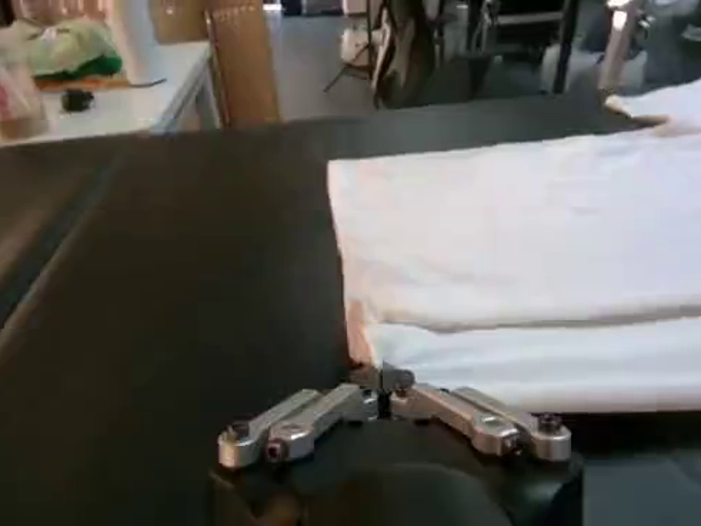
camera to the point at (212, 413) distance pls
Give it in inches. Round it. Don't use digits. eleven inches
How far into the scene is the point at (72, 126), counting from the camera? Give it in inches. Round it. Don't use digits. twenty-seven inches
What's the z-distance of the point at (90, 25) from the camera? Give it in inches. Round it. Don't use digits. thirty-two inches
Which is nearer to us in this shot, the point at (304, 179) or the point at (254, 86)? the point at (304, 179)
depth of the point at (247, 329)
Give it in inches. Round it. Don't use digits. thirteen inches
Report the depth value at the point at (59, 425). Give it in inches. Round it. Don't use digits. eleven inches
